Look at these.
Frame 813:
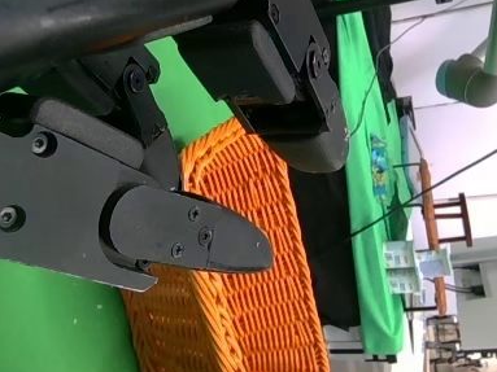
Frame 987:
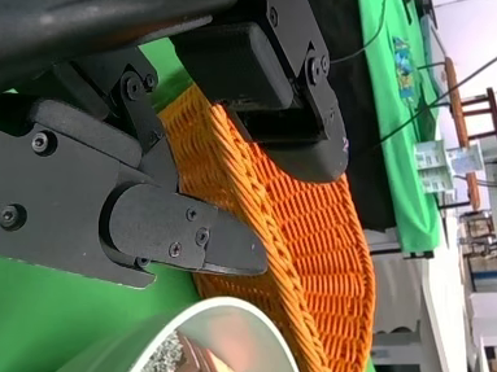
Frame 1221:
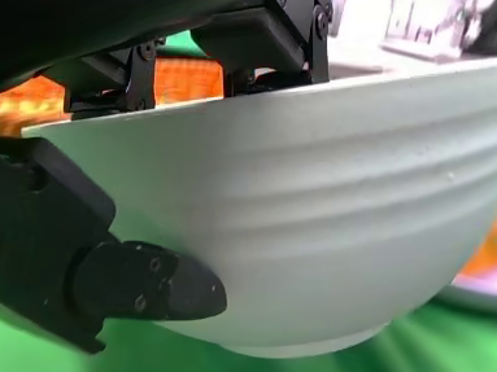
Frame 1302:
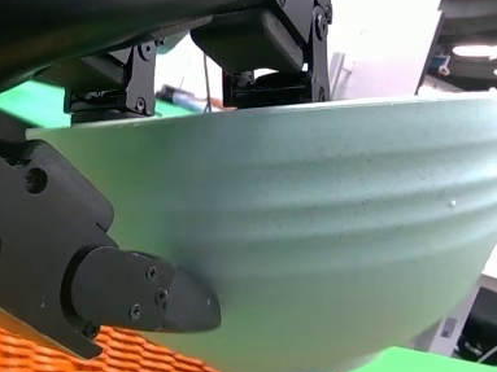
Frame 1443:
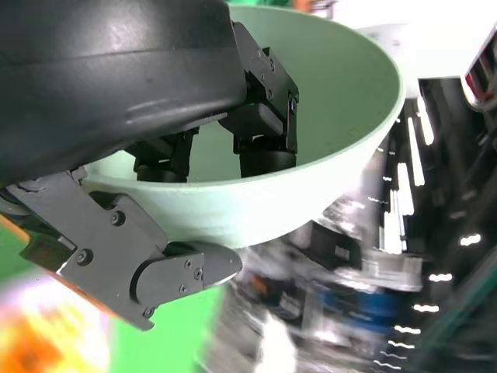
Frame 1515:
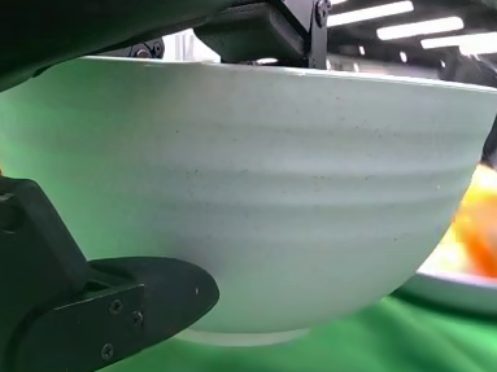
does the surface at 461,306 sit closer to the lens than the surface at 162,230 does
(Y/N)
N

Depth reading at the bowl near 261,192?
0.106 m

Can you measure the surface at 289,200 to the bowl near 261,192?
0.006 m

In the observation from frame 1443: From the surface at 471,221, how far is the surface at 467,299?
0.889 m

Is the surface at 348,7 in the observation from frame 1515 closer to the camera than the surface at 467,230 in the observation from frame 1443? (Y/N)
N

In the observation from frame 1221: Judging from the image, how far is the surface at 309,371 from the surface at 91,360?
0.099 m

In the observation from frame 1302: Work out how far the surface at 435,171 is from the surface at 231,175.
0.058 m

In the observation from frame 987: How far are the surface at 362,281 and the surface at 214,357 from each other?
0.265 m

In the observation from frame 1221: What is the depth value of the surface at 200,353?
0.245 m

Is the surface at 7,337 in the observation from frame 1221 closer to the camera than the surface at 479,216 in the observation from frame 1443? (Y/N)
Y

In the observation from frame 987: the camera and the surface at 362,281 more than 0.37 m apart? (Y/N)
Y

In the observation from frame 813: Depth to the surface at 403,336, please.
1.014 m

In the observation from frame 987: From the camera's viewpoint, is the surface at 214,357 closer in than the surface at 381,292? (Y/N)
Y

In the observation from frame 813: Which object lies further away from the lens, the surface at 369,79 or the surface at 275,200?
The surface at 369,79

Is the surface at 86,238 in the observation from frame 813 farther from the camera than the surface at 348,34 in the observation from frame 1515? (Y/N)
N

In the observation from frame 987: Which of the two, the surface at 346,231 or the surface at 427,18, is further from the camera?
The surface at 427,18

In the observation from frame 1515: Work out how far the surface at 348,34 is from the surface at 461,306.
5.432 m

